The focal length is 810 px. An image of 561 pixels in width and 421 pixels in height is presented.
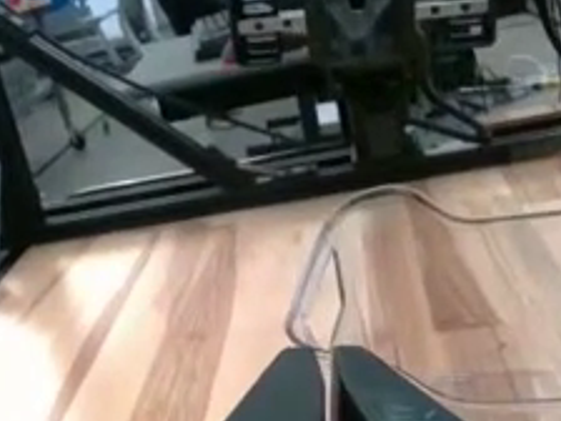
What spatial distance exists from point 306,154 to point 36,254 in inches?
11.35

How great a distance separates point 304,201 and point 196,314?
0.226 metres

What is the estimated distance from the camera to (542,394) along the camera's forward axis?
404 mm

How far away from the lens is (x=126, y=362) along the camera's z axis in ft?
1.732

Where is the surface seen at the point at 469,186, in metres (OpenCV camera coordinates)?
(0.163, -0.020, 0.714)

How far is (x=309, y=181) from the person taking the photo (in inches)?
30.42

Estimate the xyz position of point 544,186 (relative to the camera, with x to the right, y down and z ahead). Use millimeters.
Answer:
(216, -19, 678)

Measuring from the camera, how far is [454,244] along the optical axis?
23.73 inches

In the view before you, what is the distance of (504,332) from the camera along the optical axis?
0.470 m

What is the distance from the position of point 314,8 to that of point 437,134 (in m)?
0.263

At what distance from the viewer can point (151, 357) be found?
52.8 cm

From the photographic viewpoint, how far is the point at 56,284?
696 mm

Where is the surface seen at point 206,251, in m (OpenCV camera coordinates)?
(-0.064, 0.036, 0.696)

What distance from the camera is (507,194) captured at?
68.3 cm

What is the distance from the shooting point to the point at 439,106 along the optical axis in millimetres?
779

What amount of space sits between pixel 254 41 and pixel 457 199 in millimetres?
228

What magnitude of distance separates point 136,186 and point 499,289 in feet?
1.516
